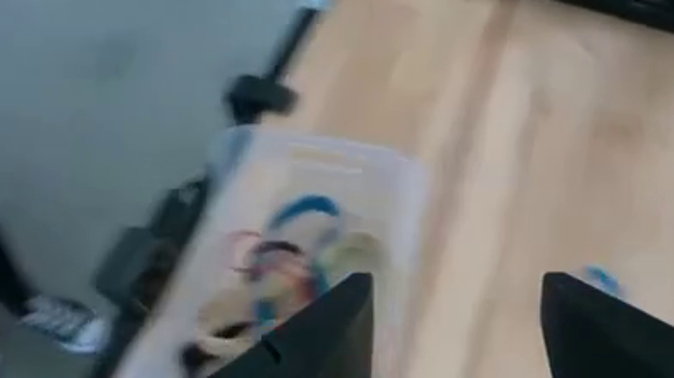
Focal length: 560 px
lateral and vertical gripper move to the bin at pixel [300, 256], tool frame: left: 8.8 cm, down: 13.3 cm
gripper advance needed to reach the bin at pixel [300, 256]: 28.1 cm
